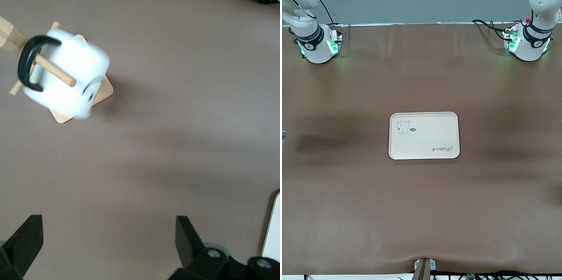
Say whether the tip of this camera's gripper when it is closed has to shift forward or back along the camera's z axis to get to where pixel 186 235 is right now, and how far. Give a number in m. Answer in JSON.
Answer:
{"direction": "back", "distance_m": 0.037}

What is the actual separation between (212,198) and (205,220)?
6.3cm

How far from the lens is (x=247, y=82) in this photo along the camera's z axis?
0.588 meters

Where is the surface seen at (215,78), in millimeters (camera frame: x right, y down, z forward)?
(186, -154, 579)

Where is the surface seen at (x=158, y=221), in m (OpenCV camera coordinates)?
(0.048, 0.218, 0.606)

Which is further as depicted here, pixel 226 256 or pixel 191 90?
pixel 191 90

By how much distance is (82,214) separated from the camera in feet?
1.924

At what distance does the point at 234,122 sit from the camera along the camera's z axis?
595mm

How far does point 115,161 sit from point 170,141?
149mm

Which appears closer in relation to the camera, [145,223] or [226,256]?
[226,256]

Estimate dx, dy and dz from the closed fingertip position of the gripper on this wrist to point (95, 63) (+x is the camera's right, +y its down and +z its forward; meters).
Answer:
(-0.034, -0.159, 0.118)

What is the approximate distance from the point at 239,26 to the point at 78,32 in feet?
1.293

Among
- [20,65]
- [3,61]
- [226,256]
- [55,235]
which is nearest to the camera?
[226,256]

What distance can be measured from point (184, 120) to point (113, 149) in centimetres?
19.5

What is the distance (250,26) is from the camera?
22.60 inches

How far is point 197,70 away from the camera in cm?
57.4

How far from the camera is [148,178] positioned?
591 millimetres

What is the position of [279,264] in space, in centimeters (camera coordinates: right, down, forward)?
(5.9, 5.3, 9.9)

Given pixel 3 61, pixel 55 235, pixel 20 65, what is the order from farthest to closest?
pixel 55 235 → pixel 3 61 → pixel 20 65

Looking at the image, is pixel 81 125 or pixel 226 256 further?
pixel 81 125

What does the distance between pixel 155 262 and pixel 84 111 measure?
1.651ft

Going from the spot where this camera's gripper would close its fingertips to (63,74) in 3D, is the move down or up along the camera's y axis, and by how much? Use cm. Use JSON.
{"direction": "up", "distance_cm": 13.3}

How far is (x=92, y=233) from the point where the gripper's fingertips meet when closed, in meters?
0.481

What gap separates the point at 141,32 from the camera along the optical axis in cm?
55.2

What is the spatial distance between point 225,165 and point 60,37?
0.502 m

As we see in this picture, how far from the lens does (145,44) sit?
1.823 feet

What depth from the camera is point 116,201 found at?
590 mm
